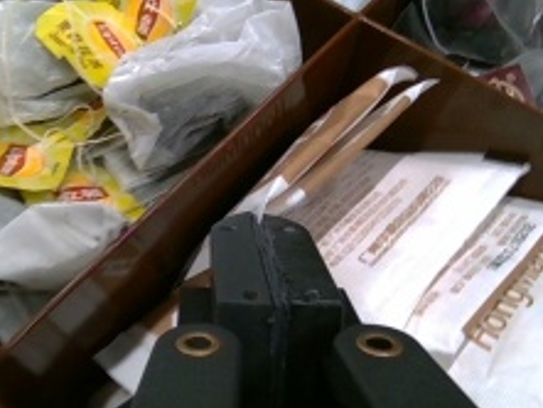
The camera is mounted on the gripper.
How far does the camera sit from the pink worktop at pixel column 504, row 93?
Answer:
Not in view
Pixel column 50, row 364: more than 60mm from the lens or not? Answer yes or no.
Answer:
Yes
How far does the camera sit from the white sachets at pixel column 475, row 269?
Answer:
Roughly 124mm
